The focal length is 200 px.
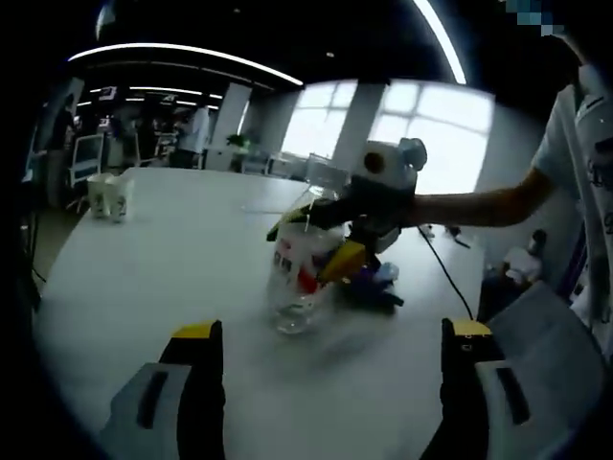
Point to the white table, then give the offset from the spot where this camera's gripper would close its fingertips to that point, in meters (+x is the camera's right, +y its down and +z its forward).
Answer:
(163, 259), offset (-0.235, -0.016, 0.103)

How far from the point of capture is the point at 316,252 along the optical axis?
171mm

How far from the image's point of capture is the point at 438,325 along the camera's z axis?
11.38 inches

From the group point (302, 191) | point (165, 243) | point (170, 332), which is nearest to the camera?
point (170, 332)

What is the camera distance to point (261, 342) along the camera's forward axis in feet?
0.593

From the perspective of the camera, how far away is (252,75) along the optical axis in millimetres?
3544

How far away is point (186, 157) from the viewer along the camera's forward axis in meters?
2.021

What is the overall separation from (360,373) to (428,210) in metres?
0.227

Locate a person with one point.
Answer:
[575,182]

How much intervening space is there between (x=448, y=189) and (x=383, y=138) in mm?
1234

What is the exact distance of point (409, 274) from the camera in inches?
18.08

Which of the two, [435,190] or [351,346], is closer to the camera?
[351,346]

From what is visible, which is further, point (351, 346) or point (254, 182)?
point (254, 182)

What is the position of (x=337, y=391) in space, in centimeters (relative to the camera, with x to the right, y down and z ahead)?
(1.1, 14.6, 15.1)

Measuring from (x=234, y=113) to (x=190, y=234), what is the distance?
5.571 meters

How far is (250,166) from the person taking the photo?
305.2cm

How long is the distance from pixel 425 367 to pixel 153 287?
0.353 metres

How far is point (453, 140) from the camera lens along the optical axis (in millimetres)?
2034

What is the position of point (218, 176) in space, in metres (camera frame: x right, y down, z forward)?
(-0.484, -0.268, 0.807)
